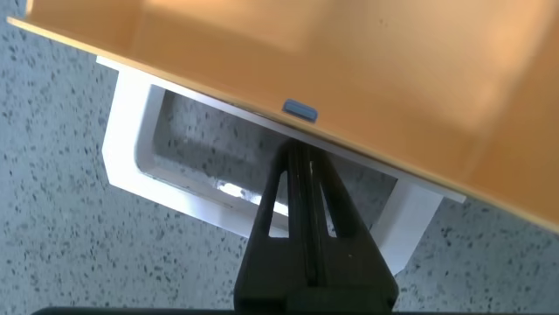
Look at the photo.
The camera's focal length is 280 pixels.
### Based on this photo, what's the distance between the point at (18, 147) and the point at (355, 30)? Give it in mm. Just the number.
206

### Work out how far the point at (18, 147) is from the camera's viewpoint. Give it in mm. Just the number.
170

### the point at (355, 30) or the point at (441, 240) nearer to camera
point at (355, 30)

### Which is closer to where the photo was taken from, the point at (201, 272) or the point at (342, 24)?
point at (342, 24)

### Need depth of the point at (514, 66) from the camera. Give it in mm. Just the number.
133

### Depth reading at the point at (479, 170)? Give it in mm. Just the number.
137

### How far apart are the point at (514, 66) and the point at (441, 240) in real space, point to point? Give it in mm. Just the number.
96

